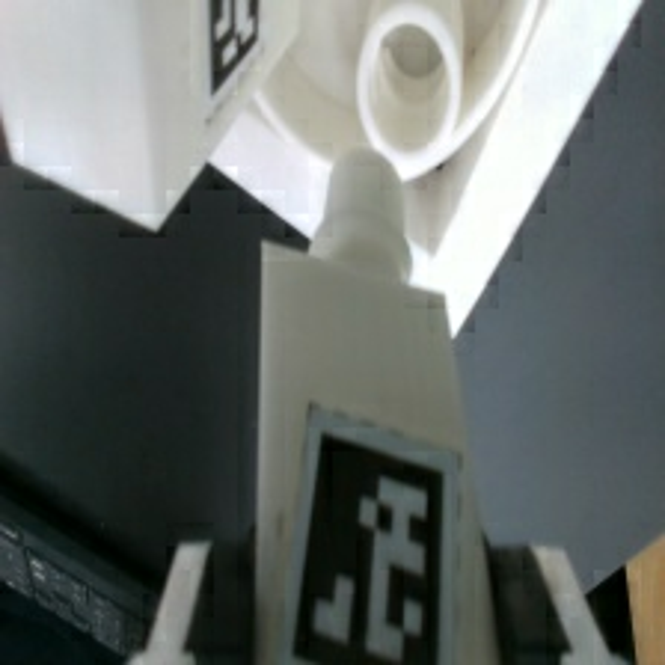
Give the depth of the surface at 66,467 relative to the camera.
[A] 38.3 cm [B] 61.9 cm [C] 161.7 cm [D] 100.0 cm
A

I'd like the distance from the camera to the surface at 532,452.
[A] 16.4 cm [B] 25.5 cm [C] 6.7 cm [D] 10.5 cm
B

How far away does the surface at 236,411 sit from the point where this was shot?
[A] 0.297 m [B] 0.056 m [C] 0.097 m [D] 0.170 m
A

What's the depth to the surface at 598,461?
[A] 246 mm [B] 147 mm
A

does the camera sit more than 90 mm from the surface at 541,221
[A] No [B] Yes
B

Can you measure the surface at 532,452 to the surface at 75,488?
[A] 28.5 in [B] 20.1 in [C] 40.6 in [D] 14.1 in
D

